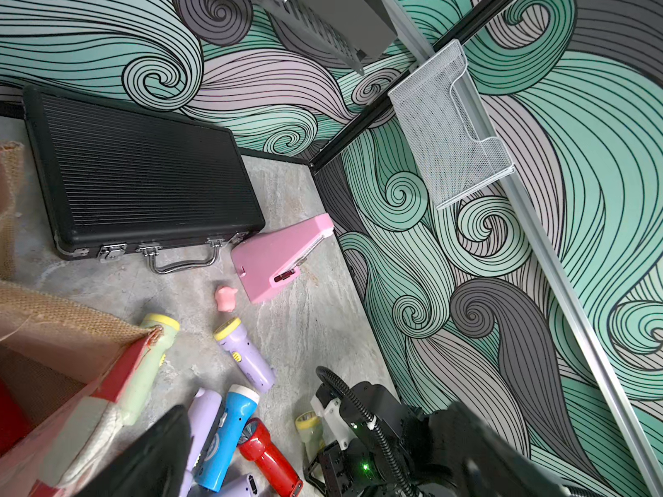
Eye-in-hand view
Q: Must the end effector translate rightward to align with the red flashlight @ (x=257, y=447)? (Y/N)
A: N
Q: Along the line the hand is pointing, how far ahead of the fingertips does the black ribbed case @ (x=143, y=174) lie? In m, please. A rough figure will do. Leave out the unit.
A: 0.35
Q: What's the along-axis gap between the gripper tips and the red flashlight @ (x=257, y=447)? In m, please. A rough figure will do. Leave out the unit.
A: 0.18
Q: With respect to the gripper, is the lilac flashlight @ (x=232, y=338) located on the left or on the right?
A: left
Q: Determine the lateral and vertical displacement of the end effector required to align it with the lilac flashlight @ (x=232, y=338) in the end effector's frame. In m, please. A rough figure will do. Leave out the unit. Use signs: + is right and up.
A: -0.13, -0.22
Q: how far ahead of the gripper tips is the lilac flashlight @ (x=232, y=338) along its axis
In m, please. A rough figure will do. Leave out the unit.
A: 0.27
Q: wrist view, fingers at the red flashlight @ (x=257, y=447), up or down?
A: down
